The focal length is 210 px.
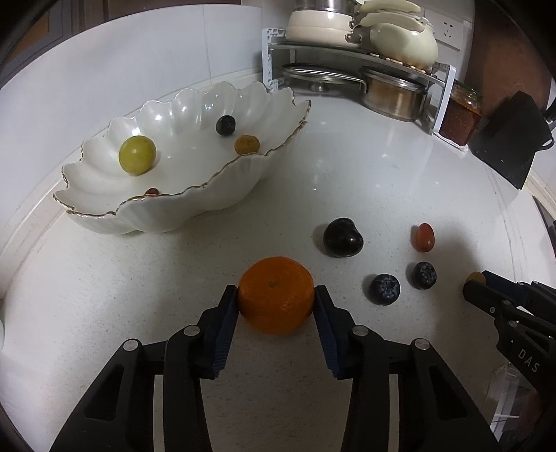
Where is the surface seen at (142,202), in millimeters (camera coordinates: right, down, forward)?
(-70, -18, 97)

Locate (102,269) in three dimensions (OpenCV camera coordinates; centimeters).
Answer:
(-15.9, 3.1, 14.7)

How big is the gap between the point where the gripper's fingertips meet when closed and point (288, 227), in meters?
0.061

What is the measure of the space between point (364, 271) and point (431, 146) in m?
0.326

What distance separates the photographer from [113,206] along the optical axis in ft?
0.573

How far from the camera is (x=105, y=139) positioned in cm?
20.1

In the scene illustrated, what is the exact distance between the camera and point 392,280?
0.127 m

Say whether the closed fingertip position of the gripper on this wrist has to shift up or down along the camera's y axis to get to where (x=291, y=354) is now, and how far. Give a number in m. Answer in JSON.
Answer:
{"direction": "down", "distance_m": 0.036}

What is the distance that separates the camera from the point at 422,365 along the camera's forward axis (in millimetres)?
51

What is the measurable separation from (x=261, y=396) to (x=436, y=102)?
0.665 meters

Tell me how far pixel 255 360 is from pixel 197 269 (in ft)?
0.255

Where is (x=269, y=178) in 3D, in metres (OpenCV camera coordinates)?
(-0.006, -0.059, 0.213)

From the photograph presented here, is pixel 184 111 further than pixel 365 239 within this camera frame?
Yes

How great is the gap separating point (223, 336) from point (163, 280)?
3.58 inches

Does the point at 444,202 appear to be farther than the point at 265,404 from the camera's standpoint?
Yes

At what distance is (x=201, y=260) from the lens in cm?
15.6

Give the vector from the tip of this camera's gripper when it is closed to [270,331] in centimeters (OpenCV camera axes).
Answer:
(-0.2, 1.6, -2.5)

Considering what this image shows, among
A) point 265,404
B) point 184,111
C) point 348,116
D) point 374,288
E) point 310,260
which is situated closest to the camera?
point 265,404

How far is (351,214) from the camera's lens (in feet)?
0.598

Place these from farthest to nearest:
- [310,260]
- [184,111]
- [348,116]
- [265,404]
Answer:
[348,116], [184,111], [310,260], [265,404]

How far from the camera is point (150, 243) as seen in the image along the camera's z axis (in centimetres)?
16.5

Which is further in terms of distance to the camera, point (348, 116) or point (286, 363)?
point (348, 116)

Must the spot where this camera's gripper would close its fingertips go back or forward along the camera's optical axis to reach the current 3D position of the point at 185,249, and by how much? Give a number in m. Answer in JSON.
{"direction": "forward", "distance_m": 0.031}

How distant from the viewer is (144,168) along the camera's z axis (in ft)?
0.679

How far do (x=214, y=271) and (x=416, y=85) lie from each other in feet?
1.555

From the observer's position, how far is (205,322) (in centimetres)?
8.4

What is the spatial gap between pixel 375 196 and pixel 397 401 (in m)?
0.182
